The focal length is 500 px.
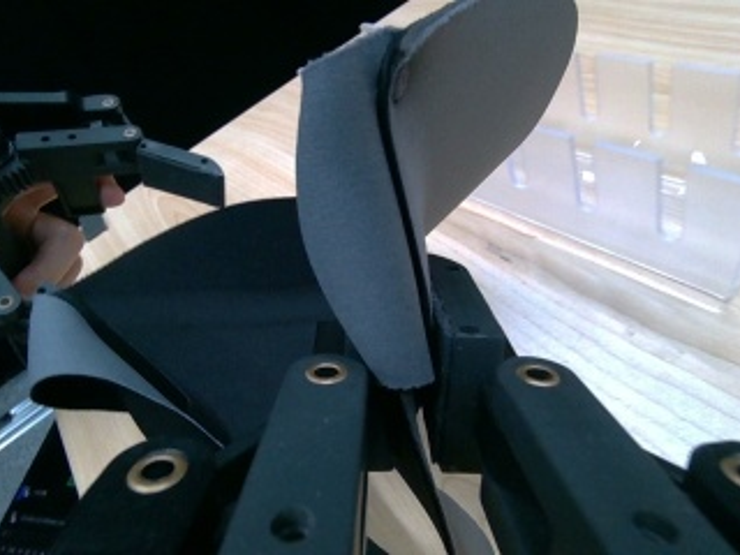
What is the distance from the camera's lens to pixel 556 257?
0.863 ft

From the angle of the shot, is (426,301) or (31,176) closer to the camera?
(426,301)

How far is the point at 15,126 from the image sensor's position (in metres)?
0.217

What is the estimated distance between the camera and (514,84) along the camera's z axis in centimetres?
10.0

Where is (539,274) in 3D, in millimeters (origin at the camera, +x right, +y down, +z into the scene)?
(87, -2, 260)

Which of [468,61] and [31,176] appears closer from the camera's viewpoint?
[468,61]

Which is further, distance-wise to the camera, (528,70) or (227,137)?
(227,137)

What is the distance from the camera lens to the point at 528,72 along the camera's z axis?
0.336 feet

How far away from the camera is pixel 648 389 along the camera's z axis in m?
0.207

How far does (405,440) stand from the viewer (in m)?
0.083

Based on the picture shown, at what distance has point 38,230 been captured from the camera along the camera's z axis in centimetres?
24.0

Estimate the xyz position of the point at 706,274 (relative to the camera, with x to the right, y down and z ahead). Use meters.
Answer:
(0.147, -0.002, 0.221)

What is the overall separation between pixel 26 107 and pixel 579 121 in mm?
302

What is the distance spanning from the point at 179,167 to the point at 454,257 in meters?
0.152

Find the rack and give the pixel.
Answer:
(657, 174)

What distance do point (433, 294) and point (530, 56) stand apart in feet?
0.168

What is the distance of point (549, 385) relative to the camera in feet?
0.236

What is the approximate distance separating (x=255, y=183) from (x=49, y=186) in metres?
0.184
